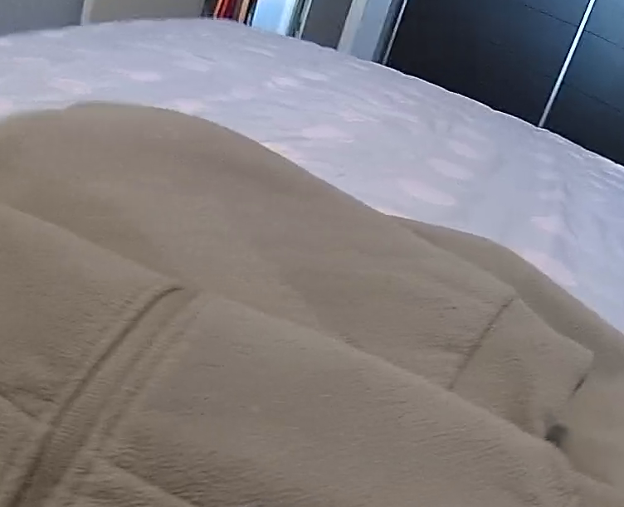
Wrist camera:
I want the one farther from the camera, the surface at [370, 296] or the surface at [441, 112].
the surface at [441, 112]
I want the one farther from the camera, the surface at [202, 146] or the surface at [104, 338].
the surface at [202, 146]
I want the one farther from the camera, the surface at [56, 303] or the surface at [36, 479].
the surface at [56, 303]
If I'm looking through this camera, how far away is the surface at [259, 340]?
0.233 m
How far is the surface at [56, 303] located from the surface at [441, 112]?
1.117 m
